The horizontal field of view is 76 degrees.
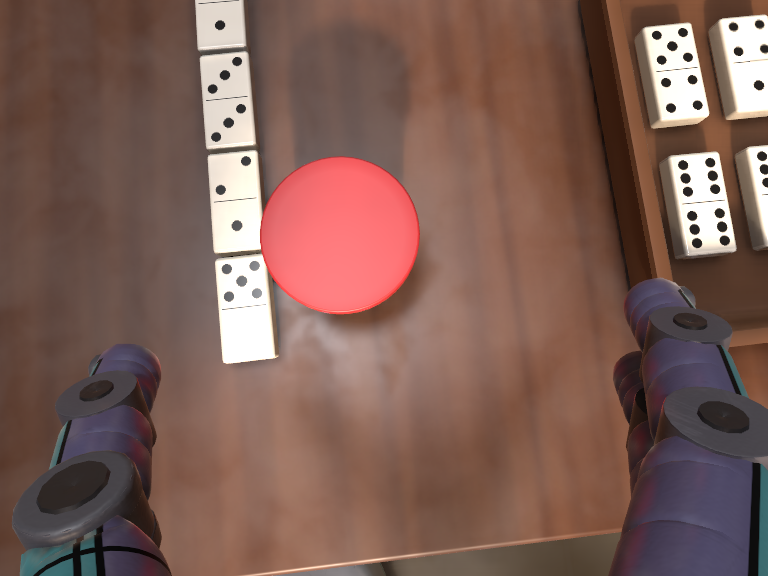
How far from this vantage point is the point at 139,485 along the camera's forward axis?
63mm

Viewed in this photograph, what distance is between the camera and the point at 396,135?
0.260 meters

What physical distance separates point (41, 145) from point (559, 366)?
0.293m

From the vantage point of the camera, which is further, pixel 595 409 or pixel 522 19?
pixel 522 19

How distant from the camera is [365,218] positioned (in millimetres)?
195

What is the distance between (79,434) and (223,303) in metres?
0.173

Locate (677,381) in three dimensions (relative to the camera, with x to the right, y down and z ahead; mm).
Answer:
(37, 12, 61)

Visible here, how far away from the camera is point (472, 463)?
0.240 meters

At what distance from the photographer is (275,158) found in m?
0.259

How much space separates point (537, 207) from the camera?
25.6 cm

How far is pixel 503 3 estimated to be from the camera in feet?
0.885

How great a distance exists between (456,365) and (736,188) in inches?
6.80

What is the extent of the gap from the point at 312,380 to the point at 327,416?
19 millimetres

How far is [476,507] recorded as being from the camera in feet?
0.780

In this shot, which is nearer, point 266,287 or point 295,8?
point 266,287

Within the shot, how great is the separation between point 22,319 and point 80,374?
4.2 centimetres

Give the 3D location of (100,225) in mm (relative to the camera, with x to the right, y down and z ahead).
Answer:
(-147, -32, 254)

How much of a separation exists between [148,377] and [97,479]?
0.030 meters

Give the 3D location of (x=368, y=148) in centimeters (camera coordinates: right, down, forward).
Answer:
(-0.8, -7.4, 25.9)

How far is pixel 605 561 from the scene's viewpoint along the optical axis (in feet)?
3.063
